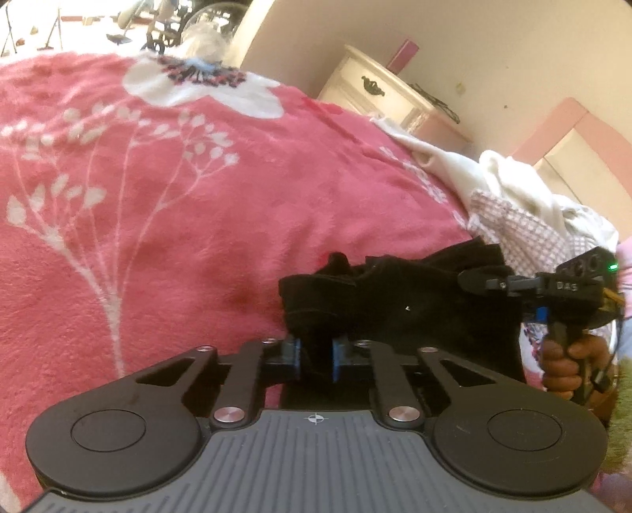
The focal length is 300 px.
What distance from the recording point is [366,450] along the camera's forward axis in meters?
0.052

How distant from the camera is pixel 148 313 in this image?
0.375 feet

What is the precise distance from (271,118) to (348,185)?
0.350 ft

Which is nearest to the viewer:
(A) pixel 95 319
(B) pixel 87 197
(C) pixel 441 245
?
(A) pixel 95 319

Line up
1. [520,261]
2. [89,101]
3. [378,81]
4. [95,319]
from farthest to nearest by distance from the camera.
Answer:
[378,81]
[520,261]
[89,101]
[95,319]

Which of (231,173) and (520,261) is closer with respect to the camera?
(231,173)

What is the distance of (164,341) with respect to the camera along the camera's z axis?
0.112 meters

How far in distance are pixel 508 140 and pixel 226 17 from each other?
137.1 centimetres

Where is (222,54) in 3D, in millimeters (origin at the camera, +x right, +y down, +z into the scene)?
(-435, -944, 1052)

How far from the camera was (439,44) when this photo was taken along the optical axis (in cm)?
101.0

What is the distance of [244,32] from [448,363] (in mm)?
1373

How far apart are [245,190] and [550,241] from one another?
409 millimetres

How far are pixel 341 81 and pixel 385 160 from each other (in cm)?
87.1

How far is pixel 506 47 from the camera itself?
800 mm

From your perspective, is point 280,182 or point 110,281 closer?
point 110,281

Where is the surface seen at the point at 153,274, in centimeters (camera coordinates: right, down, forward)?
(-7.8, 0.6, 12.5)

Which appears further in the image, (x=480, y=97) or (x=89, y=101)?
(x=480, y=97)

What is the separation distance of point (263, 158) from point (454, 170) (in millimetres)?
343

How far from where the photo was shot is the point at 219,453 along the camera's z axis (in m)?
0.049

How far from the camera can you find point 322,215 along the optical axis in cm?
22.4

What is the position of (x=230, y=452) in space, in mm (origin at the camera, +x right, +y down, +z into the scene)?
(-18, 39, 50)

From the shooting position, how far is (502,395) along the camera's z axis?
6.2cm

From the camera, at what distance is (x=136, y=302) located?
113 mm
